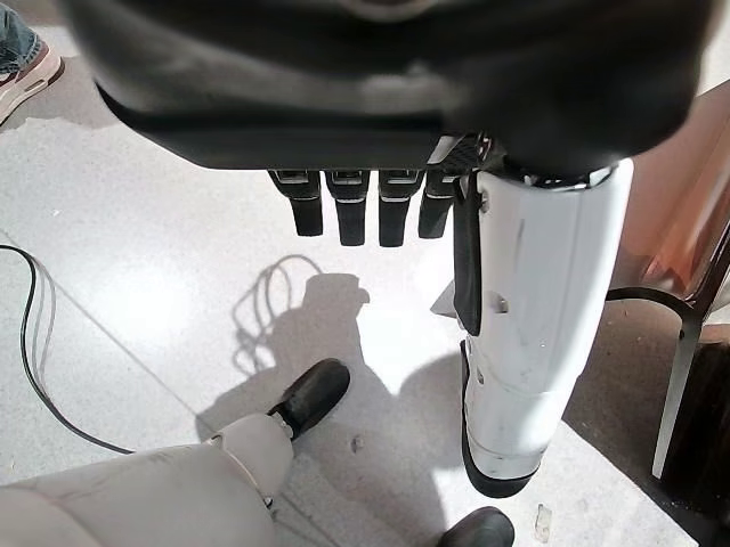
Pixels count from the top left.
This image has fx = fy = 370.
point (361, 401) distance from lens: 46 centimeters
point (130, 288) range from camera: 46 centimeters
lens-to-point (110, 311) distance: 45 centimeters
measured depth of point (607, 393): 50 centimeters
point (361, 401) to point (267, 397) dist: 11 centimeters
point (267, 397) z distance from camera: 45 centimeters
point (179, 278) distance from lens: 47 centimeters
